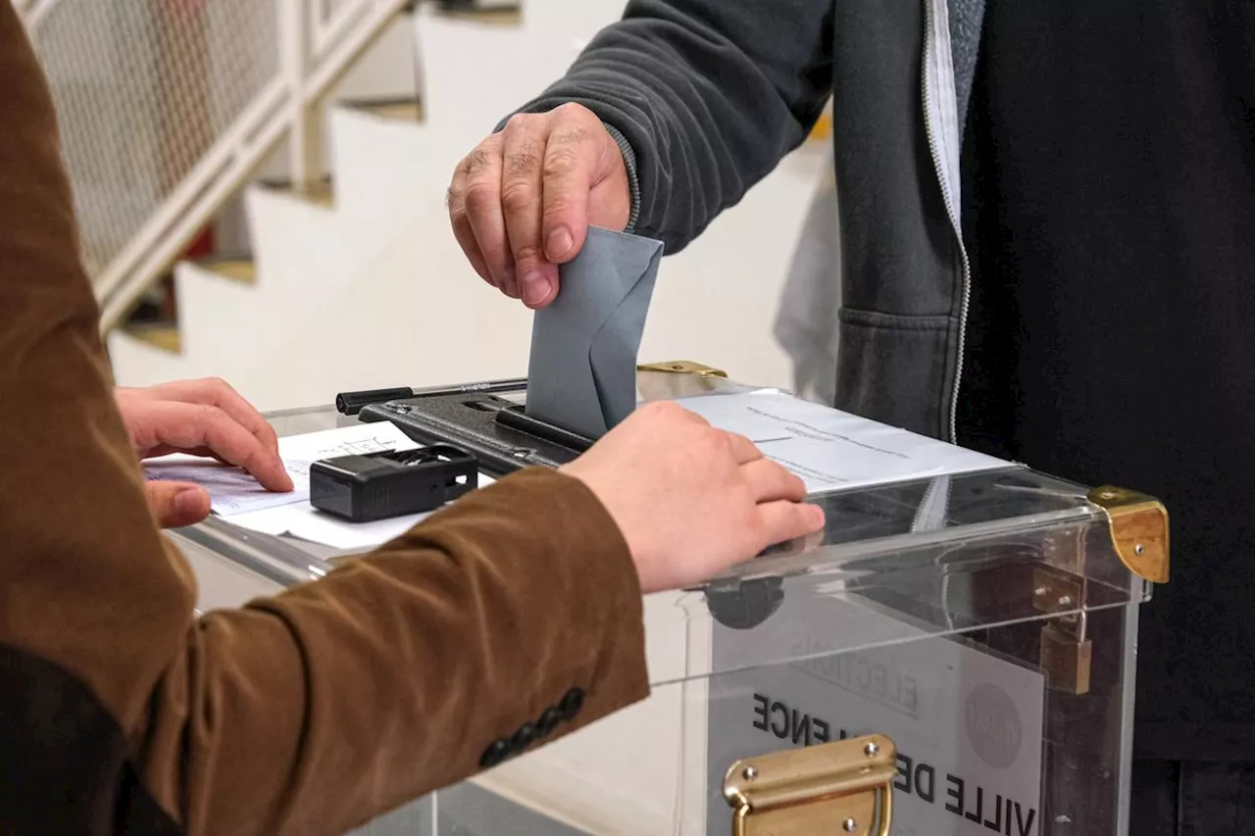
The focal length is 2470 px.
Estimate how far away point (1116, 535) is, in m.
1.330
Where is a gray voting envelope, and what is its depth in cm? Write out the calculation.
Pixel: (592, 335)
Edges: (565, 428), (623, 232)
Span in the image = √((623 - 565)² + (428 - 232)²) = 204 px
Real span ≈ 11.5 cm
Depth = focal length · real span / span in the image = 2470 · 11.5 / 204 = 139.2 cm
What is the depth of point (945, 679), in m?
1.327
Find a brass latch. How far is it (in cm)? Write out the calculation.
Pixel: (815, 790)
Edges: (728, 801), (896, 774)
Span in the image = √((896 - 728)² + (801 - 774)²) = 170 px
Real span ≈ 8.9 cm
Depth = focal length · real span / span in the image = 2470 · 8.9 / 170 = 129.3 cm
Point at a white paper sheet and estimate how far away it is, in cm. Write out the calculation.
Pixel: (834, 442)
Edges: (679, 402), (1008, 465)
Span in the image = √((1008 - 679)² + (465 - 402)²) = 335 px
Real span ≈ 20.0 cm
Depth = focal length · real span / span in the image = 2470 · 20.0 / 335 = 147.5 cm
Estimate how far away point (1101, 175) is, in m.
1.647
